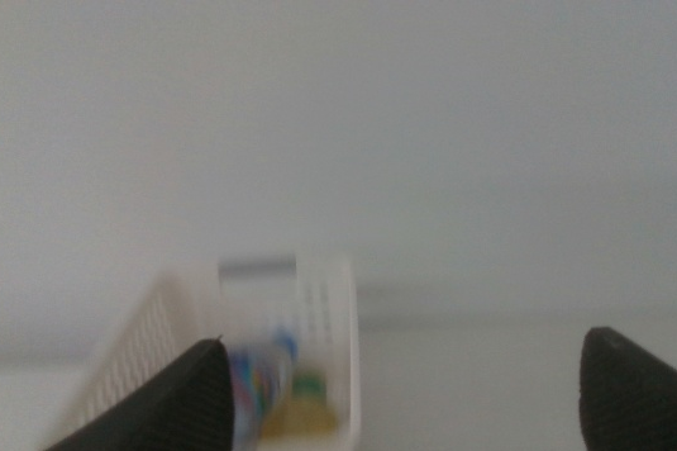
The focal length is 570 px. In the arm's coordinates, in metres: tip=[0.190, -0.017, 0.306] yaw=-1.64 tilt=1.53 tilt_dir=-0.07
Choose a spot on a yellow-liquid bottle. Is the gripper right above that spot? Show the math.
Yellow-liquid bottle: pixel (300, 412)
Where the gripper would land: below the picture
Offset right in the picture ≈ -0.080 m
Offset up in the picture ≈ 0.289 m
Picture right, in the arm's axes = (cos(yaw), sin(yaw)) = (cos(-1.64), sin(-1.64)) = (-0.069, -0.998)
Picture up, in the arm's axes = (-sin(yaw), cos(yaw)) = (0.998, -0.069)
Move = offset right × picture right + offset up × picture up = -0.080 × (-0.069, -0.998) + 0.289 × (0.998, -0.069) = (0.294, 0.060) m
Target = tip + move = (0.190, -0.017) + (0.294, 0.060) = (0.484, 0.043) m
Length of the move = √(0.294² + 0.060²) = 0.300 m
Lined up (within 0.02 m)? 0.300 ≥ 0.02, so no
